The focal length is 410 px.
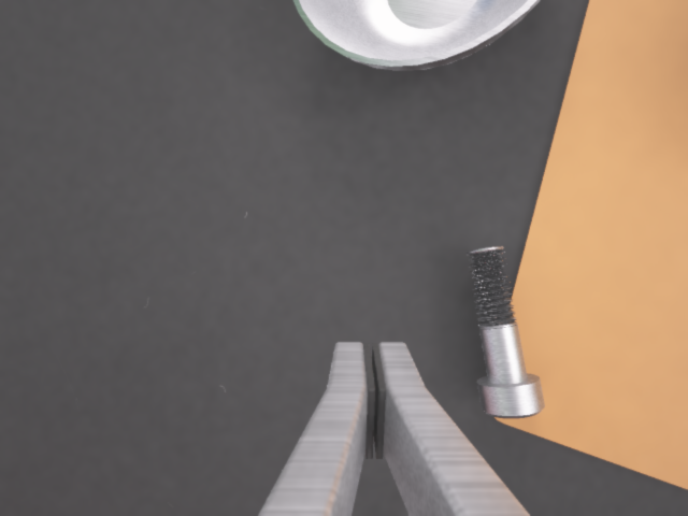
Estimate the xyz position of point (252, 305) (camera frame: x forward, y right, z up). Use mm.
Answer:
(290, -65, -34)

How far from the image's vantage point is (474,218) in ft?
0.79

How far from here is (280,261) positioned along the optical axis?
0.929 ft

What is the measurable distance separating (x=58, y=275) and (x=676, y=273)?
444mm

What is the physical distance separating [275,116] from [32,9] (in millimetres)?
294

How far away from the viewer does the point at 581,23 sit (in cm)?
22.4

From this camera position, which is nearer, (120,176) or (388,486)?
(388,486)

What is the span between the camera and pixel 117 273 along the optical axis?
0.34 meters

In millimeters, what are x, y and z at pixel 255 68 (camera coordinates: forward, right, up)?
(296, -64, 137)

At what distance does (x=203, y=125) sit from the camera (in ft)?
1.02

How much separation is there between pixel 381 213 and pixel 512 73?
0.359ft

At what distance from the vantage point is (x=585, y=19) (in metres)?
0.22

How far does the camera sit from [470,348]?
0.24 meters

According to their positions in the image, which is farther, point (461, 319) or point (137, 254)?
point (137, 254)

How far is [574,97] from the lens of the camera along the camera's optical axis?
0.22 meters

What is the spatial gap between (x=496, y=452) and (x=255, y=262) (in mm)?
192

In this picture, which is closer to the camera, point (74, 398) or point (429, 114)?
point (429, 114)
